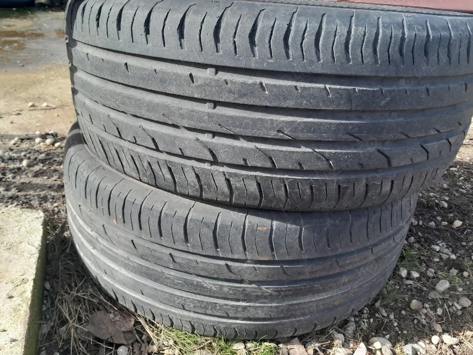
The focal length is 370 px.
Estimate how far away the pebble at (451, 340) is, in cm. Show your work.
Opposite edges: (441, 336), (458, 343)
Real size ≈ 2.7 cm
Size in the image = √((458 − 441)² + (343 − 336)²) = 18 px
Depth = focal length × real size ÷ size in the image = 370 × 2.7 ÷ 18 = 55.5 cm
